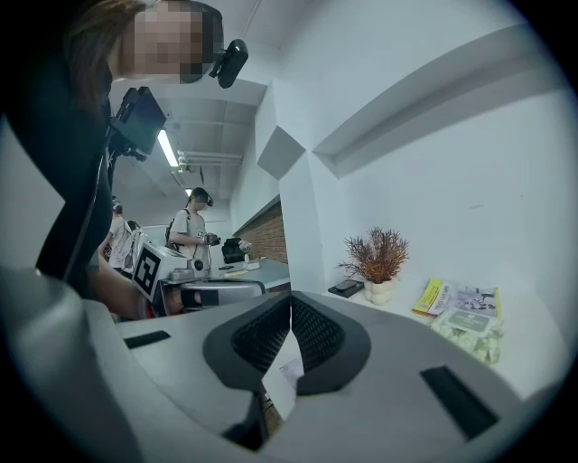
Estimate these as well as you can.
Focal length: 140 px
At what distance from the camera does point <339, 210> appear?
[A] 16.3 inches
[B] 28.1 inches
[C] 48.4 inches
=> [B]
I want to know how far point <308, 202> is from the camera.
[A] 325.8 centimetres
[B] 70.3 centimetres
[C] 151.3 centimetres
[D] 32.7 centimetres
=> [B]
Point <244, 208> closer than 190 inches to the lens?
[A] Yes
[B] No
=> [A]
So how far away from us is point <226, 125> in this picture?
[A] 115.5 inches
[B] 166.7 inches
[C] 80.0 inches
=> [C]
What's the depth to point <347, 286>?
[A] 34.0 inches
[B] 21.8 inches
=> [B]
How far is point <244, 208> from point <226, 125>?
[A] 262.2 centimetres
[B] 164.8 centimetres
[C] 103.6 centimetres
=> [B]
